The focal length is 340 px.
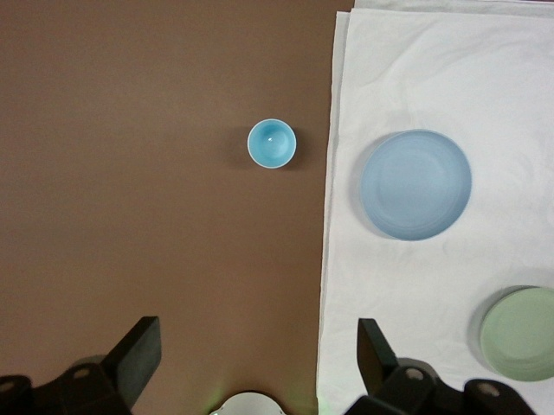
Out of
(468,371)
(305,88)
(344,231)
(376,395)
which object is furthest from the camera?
(468,371)

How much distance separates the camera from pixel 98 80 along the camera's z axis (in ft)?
1.94

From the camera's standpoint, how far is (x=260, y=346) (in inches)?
26.57

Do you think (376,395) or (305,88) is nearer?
(376,395)

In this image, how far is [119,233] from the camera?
2.096 feet

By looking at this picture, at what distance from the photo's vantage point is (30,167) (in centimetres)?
61.9

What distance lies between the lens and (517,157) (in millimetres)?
597

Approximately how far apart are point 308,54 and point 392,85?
0.508 feet

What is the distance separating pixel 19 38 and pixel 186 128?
323mm

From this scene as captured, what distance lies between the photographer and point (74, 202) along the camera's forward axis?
63.0 centimetres

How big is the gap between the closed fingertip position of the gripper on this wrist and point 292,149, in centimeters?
45.0

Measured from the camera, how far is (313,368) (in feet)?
2.23

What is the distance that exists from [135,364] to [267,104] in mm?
530

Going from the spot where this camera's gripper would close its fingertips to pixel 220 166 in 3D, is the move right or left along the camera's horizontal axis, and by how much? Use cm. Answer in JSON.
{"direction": "left", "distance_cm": 9.8}

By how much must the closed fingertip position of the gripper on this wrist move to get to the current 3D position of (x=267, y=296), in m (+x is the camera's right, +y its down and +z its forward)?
(-0.013, 0.104, 0.491)

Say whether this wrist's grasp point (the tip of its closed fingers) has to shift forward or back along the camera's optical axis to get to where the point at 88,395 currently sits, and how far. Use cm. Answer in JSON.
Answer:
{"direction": "back", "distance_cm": 7.3}

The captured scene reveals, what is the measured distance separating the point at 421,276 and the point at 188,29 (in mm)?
616

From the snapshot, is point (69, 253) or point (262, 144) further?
point (69, 253)

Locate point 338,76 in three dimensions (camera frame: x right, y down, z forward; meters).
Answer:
(0.101, -0.234, 0.581)

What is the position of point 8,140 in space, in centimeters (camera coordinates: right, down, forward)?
(-49.8, -13.0, 61.1)

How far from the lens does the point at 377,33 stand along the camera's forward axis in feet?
1.86

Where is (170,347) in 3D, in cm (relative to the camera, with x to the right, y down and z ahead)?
(-22.3, 27.7, 68.0)

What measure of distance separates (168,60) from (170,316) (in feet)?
1.58

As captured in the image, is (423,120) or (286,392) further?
(286,392)

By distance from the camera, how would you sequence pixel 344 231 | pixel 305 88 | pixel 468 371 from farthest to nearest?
pixel 468 371
pixel 344 231
pixel 305 88

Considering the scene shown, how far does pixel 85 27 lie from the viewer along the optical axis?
1.886 feet

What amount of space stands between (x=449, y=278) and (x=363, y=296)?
0.17 metres
